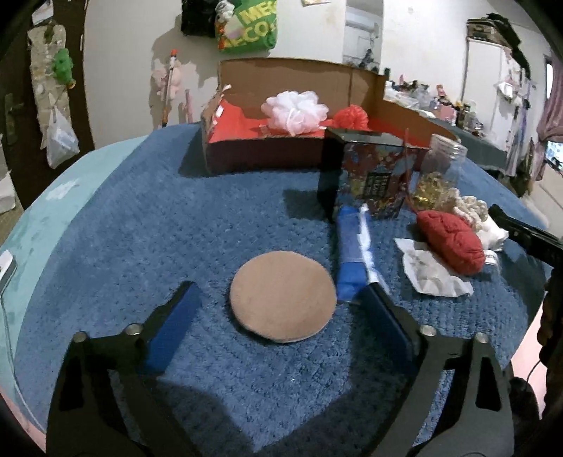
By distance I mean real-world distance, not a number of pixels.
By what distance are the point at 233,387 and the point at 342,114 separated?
0.398 m

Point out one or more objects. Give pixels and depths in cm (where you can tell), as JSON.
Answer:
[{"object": "blue blanket", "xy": [246, 211], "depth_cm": 16.9}, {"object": "glass jar", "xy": [441, 169]}]

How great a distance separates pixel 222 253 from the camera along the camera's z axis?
0.134 meters

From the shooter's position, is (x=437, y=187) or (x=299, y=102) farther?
(x=299, y=102)

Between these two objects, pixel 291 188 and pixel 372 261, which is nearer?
pixel 372 261

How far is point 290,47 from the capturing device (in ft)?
3.184

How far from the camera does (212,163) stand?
0.686ft

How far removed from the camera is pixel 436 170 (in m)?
0.160

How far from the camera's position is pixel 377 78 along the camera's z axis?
377mm

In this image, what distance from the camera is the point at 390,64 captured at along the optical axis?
1069 mm

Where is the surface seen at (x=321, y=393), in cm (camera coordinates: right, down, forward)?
(1.8, 7.3, 7.1)

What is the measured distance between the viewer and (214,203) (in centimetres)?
17.6

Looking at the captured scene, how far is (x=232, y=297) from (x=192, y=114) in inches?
52.74

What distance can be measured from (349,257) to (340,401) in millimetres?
81

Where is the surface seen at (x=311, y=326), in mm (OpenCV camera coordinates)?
(15, 47, 93)

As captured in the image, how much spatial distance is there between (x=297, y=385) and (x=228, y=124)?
327mm

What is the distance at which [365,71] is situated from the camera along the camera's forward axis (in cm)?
37.1

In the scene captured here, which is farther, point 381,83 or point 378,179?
point 381,83
